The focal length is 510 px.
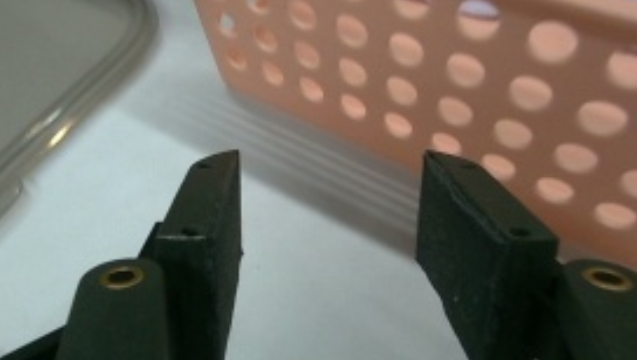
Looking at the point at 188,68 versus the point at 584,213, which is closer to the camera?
the point at 584,213

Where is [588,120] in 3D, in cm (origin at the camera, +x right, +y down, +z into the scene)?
(5.8, -1.3, 11.2)

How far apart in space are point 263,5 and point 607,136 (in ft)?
0.300

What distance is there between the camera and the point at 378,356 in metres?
0.137

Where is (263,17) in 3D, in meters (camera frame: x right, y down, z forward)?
(-0.016, -0.047, 0.143)

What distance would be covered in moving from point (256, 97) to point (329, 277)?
71mm

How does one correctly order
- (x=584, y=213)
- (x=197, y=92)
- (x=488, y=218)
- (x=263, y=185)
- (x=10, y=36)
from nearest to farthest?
(x=488, y=218) < (x=584, y=213) < (x=263, y=185) < (x=197, y=92) < (x=10, y=36)

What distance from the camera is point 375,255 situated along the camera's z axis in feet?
0.502

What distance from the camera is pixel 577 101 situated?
0.359ft

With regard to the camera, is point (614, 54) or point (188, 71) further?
point (188, 71)

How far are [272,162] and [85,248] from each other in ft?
0.217

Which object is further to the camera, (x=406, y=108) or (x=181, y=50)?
(x=181, y=50)

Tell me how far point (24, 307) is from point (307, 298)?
3.33 inches

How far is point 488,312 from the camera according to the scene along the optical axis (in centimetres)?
7.6

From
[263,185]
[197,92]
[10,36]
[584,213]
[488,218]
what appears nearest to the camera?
[488,218]

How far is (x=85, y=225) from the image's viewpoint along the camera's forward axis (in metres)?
0.162

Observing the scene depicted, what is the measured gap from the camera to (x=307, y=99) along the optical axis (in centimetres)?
16.5

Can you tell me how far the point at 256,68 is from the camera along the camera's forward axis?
0.548 feet

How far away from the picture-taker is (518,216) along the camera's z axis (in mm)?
77

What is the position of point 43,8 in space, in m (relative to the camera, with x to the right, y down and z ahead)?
(-0.126, -0.079, 0.222)

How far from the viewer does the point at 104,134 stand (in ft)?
0.597

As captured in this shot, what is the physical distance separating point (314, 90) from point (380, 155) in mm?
31

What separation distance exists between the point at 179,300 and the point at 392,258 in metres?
0.091
